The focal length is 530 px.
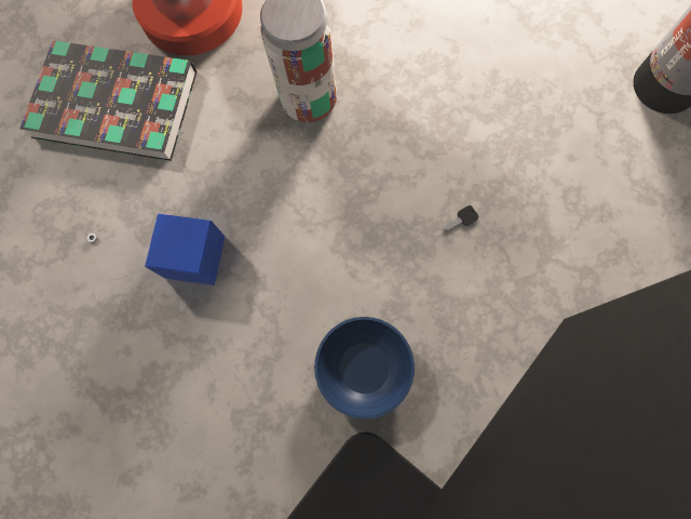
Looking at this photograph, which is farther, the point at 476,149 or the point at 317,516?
the point at 476,149

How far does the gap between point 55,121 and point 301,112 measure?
29.4cm

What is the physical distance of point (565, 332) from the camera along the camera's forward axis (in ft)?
1.398

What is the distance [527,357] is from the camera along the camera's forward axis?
1.849 ft

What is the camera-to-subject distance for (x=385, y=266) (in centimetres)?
59.4

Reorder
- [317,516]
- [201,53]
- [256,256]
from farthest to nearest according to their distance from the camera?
[201,53] → [256,256] → [317,516]

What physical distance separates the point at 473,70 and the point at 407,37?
3.69 inches

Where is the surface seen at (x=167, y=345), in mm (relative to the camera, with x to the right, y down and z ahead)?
(-195, 94, 581)

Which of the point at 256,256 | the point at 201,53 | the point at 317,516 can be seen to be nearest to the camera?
the point at 317,516

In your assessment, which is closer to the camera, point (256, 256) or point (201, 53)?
point (256, 256)

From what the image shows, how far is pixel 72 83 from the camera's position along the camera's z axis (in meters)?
0.641

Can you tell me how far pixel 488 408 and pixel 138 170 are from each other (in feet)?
1.585

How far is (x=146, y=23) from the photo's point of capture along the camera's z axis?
645 mm

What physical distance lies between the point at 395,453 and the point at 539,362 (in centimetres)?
18.6

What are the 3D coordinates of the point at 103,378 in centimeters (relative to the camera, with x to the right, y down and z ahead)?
(-26.3, 13.0, 57.5)

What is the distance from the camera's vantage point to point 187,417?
56.1 centimetres

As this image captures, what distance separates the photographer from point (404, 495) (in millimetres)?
525

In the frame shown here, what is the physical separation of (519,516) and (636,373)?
8.9 centimetres

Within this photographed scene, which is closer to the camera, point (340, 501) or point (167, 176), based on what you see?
point (340, 501)

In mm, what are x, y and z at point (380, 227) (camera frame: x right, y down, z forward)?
(40, -36, 606)

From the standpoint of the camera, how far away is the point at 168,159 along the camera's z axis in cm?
63.6

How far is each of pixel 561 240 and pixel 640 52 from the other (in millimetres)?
267

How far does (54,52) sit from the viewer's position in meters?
0.653
